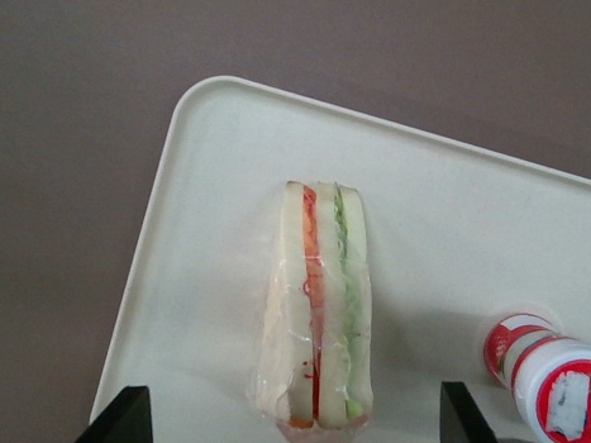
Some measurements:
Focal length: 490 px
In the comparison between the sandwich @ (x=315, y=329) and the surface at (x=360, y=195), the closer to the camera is the sandwich @ (x=315, y=329).
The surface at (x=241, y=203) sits 323 millimetres from the camera.
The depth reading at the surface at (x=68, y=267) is 338 millimetres.
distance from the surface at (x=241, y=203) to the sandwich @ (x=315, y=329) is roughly 118 millimetres
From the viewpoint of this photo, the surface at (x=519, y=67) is 306 millimetres away.
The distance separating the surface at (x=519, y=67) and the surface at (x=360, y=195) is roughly 133 millimetres.
